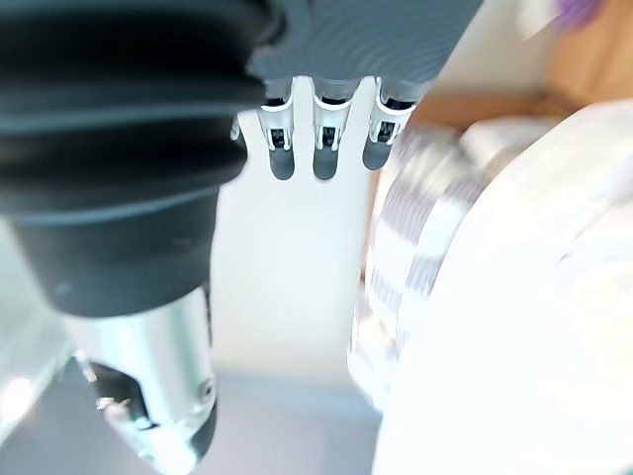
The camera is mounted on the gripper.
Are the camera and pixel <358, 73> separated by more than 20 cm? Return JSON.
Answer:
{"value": false}
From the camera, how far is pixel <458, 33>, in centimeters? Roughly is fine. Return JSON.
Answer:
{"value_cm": 7}
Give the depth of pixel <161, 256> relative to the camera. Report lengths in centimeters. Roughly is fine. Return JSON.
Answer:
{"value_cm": 6}
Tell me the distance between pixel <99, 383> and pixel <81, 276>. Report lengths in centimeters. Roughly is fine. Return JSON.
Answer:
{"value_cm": 3}
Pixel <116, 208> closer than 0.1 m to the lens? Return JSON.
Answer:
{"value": true}
